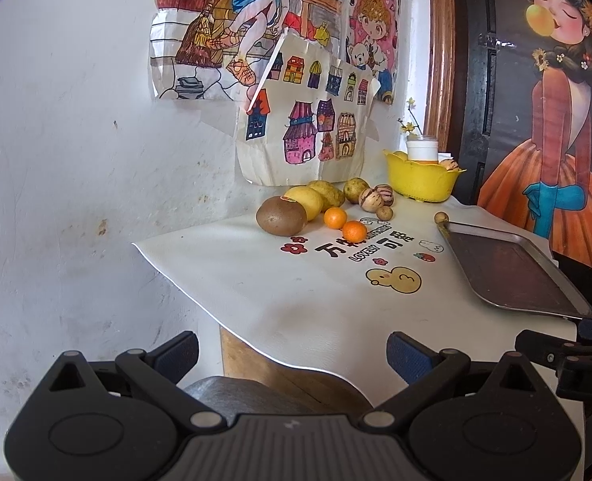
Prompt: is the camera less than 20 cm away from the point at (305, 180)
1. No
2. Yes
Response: 1

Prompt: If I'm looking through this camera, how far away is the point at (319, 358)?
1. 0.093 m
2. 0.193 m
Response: 2

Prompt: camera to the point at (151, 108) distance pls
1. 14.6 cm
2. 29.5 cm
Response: 2

